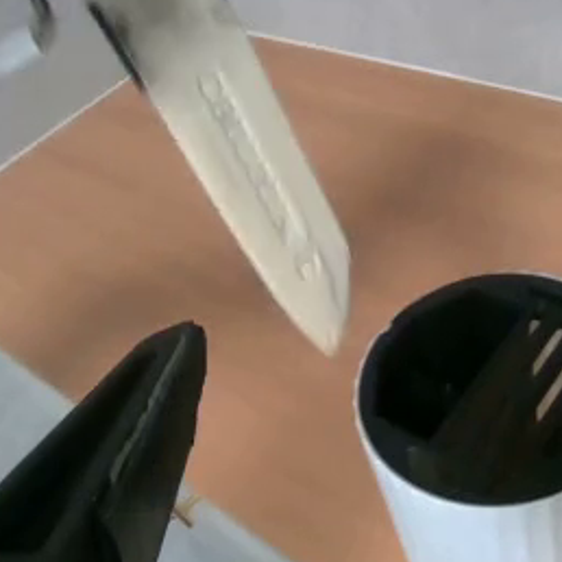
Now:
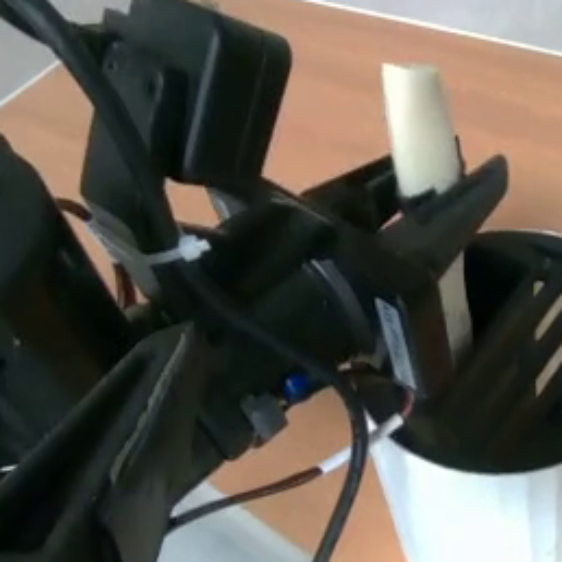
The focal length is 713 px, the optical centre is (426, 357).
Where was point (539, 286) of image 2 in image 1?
[534, 325]
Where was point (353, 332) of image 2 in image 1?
moved
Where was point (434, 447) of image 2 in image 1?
[435, 480]
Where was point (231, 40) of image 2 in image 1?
moved
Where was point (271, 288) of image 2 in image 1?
moved
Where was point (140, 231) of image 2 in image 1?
moved
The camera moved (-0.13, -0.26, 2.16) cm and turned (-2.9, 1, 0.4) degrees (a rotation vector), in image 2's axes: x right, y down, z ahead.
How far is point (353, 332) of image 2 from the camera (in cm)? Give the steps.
Same point in image 1: it moved, so can't triangulate
Depth ≈ 27.4 cm
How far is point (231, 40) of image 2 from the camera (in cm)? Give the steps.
Same point in image 1: it moved, so can't triangulate
Depth ≈ 21.7 cm
